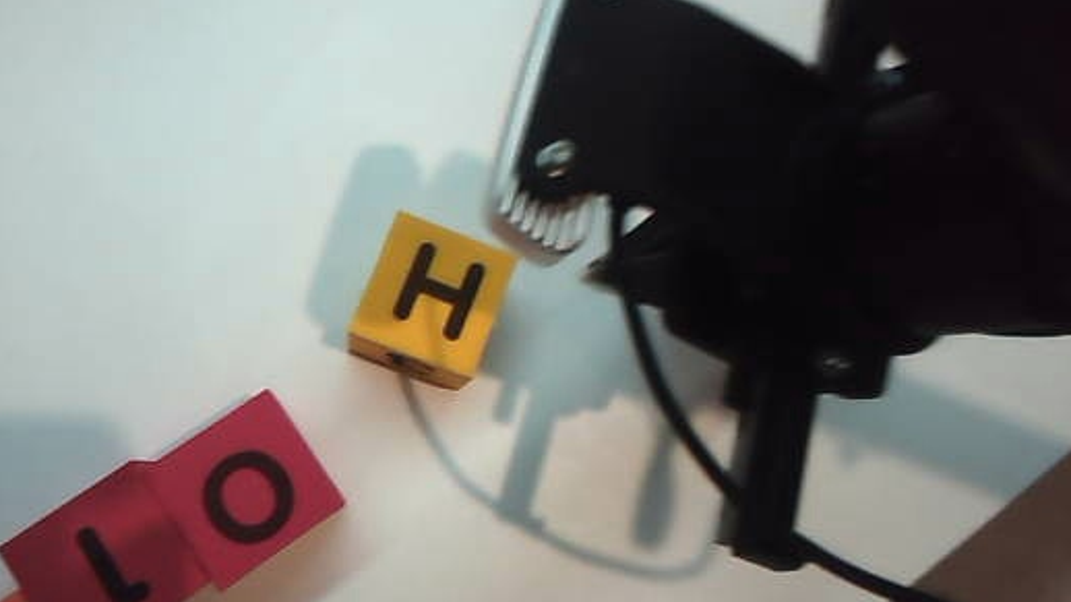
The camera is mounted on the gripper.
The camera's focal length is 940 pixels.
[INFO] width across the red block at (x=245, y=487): 5.0 centimetres
